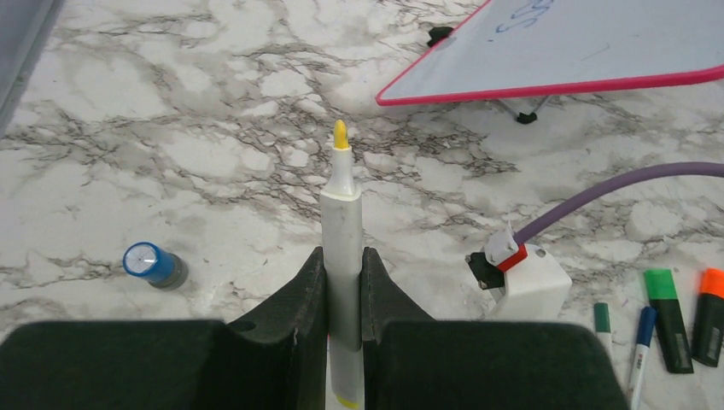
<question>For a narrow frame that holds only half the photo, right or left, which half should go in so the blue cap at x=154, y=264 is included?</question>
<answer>left</answer>
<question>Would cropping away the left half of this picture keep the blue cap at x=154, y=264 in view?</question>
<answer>no</answer>
